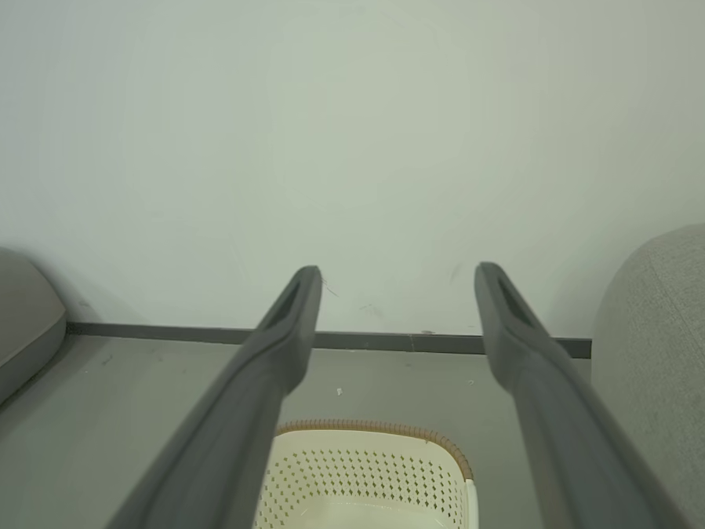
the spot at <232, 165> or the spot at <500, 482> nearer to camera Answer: The spot at <500, 482>
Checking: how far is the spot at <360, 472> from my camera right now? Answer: 0.52 m
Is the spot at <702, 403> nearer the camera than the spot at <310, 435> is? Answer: Yes
